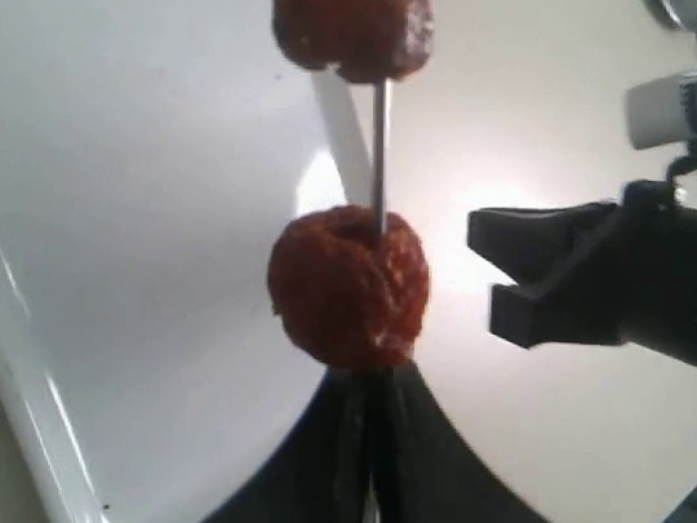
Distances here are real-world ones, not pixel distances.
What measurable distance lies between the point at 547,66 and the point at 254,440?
33.2 cm

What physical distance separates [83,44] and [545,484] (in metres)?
0.394

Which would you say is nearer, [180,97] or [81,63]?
[81,63]

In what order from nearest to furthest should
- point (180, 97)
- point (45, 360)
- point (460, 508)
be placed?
point (460, 508) → point (45, 360) → point (180, 97)

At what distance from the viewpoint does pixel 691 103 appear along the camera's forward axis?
0.679 feet

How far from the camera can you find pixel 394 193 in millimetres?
339

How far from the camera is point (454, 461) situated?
8.2 centimetres

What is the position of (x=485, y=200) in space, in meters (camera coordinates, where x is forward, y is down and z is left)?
(0.397, -0.038, -0.087)

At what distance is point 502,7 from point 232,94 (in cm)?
22.9

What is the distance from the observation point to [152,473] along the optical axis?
0.814ft

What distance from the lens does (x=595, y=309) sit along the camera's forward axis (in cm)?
23.3

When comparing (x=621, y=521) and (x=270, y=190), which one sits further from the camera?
(x=621, y=521)

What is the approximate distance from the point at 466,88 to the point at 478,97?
1.2 centimetres

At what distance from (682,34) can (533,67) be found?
291mm

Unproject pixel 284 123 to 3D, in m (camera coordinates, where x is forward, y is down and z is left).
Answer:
(0.289, -0.063, 0.029)

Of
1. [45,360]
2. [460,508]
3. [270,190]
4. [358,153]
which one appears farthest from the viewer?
[358,153]

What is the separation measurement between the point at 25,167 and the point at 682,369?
2.005ft

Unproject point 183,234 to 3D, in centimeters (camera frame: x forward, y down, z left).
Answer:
(25.5, -1.1, 6.5)

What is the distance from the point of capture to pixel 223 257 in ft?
0.877

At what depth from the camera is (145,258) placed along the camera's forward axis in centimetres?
24.4

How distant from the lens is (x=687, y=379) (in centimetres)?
63.4

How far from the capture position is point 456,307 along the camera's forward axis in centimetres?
37.7

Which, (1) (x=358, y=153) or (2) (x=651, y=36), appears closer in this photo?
(1) (x=358, y=153)
